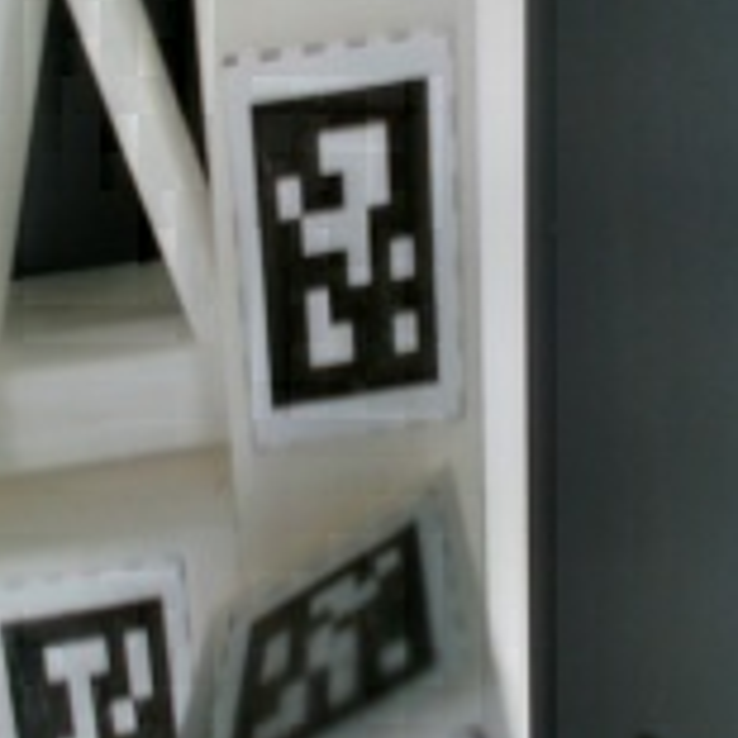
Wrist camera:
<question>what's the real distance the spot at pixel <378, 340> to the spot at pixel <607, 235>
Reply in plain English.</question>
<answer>Straight line: 11.5 cm.</answer>
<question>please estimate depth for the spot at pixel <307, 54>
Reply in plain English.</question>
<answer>Depth: 8.3 cm.</answer>
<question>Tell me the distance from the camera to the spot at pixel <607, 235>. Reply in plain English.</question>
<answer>Depth: 18.6 cm.</answer>
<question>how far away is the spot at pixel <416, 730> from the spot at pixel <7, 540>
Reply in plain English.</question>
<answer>approx 5.7 cm</answer>
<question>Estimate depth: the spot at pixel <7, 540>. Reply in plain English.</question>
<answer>Somewhere near 9.4 cm.</answer>
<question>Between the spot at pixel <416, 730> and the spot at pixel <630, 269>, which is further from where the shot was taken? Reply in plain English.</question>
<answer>The spot at pixel <630, 269> is the more distant one.</answer>
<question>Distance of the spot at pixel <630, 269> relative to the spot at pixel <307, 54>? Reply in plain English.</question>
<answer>Just about 12.7 cm.</answer>
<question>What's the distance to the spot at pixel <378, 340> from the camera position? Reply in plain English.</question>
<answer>I'd estimate 8.8 cm.</answer>
